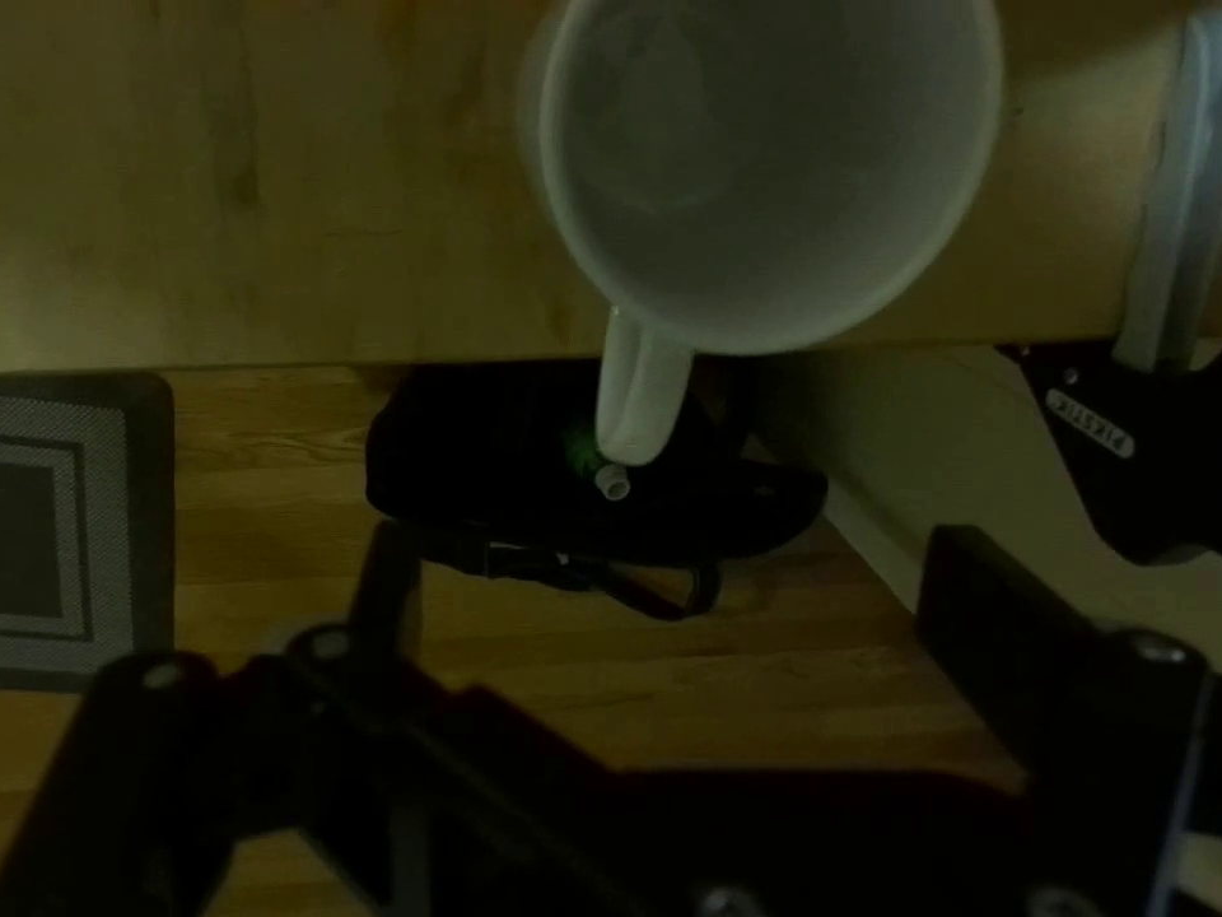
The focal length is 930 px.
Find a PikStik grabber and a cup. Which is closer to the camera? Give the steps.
PikStik grabber: pixel (1171, 446), depth ≈ 26.1 cm
Cup: pixel (778, 166), depth ≈ 23.4 cm
Depths: 23.4 < 26.1
Closer: cup
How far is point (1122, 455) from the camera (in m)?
0.278
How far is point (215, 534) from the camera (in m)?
1.220
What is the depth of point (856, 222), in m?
0.193
